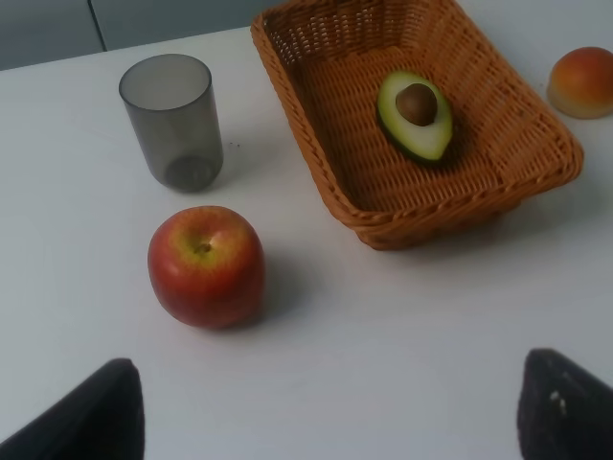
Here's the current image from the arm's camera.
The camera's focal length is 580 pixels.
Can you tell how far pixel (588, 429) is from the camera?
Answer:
roughly 9.6 cm
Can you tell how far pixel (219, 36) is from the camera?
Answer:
roughly 64.2 cm
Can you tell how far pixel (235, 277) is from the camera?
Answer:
roughly 37.8 cm
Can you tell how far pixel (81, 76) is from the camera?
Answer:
roughly 59.7 cm
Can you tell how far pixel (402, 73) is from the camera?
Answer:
roughly 50.9 cm
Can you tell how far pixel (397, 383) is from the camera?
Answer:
roughly 40.0 cm
